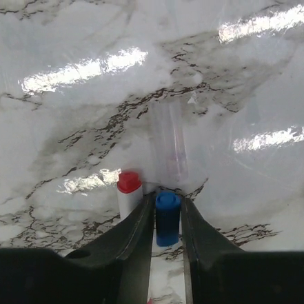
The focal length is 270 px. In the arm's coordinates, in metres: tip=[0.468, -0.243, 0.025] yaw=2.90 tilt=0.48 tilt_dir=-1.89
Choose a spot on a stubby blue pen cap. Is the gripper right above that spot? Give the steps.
Stubby blue pen cap: at (167, 224)
Where the gripper would land: (167, 202)
Error right in the picture ≈ 0.000 m
Error up in the picture ≈ -0.005 m
Picture right, in the arm's axes = (cos(yaw), sin(yaw)) = (cos(2.90), sin(2.90)) = (-0.971, 0.239)
Picture up, in the arm's axes = (-sin(yaw), cos(yaw)) = (-0.239, -0.971)
Move = error right × picture right + error up × picture up = 0.000 × (-0.971, 0.239) + (-0.005) × (-0.239, -0.971) = (0.001, 0.005) m
New position = tip + move = (0.468, -0.243) + (0.001, 0.005) = (0.469, -0.238) m
Distance to move = √(0.001² + 0.005²) = 0.005 m
Lined up (within 0.02 m)? 0.005 < 0.02, so yes
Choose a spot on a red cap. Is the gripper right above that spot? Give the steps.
Red cap: at (128, 183)
Where the gripper would land: (167, 202)
Error right in the picture ≈ -0.019 m
Error up in the picture ≈ 0.015 m
Picture right, in the arm's axes = (cos(yaw), sin(yaw)) = (cos(2.90), sin(2.90)) = (-0.971, 0.239)
Picture up, in the arm's axes = (-sin(yaw), cos(yaw)) = (-0.239, -0.971)
Move = error right × picture right + error up × picture up = -0.019 × (-0.971, 0.239) + 0.015 × (-0.239, -0.971) = (0.015, -0.019) m
New position = tip + move = (0.468, -0.243) + (0.015, -0.019) = (0.483, -0.262) m
Distance to move = √(0.015² + (-0.019)²) = 0.024 m
Lined up (within 0.02 m)? 0.024 ≥ 0.02, so no
